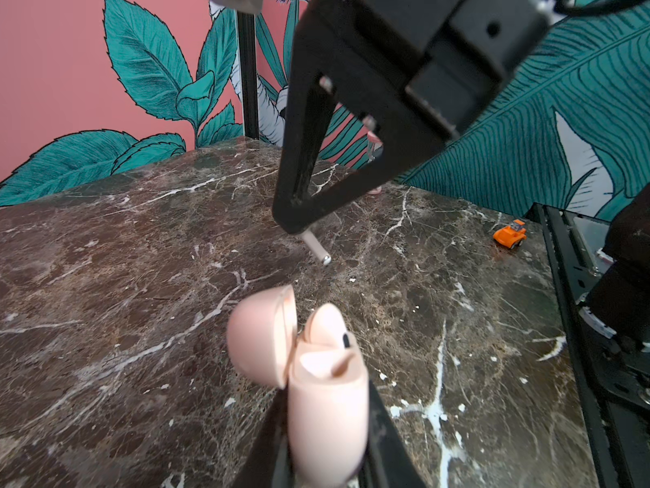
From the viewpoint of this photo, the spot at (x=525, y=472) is 20.1 cm away.
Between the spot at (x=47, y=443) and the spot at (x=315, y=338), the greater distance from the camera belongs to the spot at (x=47, y=443).
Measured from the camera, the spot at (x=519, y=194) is 55.8 cm away.
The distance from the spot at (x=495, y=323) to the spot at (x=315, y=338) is 29.6 cm.
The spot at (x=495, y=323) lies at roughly 30.5 cm from the camera.
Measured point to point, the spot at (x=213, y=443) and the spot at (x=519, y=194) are 64.0 cm apart.
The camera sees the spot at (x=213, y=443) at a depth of 19.8 cm.
